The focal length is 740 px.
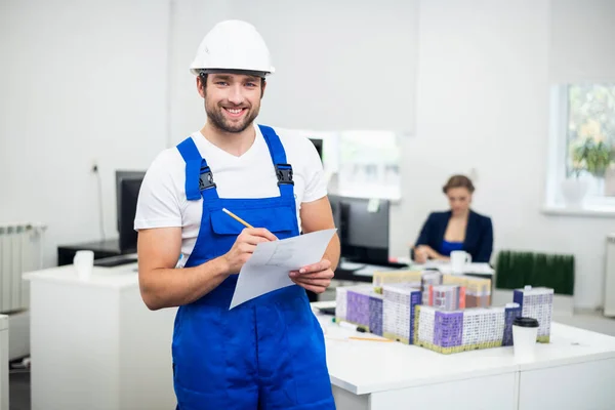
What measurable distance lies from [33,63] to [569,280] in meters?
4.16

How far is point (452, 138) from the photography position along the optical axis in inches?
238

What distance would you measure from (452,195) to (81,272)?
271 cm

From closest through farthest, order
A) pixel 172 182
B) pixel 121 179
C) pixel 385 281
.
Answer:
pixel 172 182 → pixel 385 281 → pixel 121 179

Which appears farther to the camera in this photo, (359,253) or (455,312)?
(359,253)

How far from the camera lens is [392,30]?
6148 millimetres

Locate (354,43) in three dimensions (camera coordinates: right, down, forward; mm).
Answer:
(394, -1365, 6262)

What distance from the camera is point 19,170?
4.89 meters

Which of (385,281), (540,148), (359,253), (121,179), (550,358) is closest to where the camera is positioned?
(550,358)

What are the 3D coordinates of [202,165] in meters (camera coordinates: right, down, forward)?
(-0.24, -0.09, 1.71)

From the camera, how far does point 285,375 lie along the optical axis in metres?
1.68

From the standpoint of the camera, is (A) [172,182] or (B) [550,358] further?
(B) [550,358]

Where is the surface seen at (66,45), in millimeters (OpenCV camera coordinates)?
(-1693, -1118, 5195)

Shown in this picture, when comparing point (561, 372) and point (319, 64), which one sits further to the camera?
point (319, 64)

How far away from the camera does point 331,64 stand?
6316 mm

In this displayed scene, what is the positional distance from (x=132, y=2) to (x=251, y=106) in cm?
446

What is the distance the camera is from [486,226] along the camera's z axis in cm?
513

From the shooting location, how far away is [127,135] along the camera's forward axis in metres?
5.74

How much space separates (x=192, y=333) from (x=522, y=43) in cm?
480

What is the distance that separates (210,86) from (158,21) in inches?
180

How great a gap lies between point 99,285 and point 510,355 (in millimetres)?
1821

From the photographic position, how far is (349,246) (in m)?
4.23

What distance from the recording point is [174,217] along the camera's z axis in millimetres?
1688
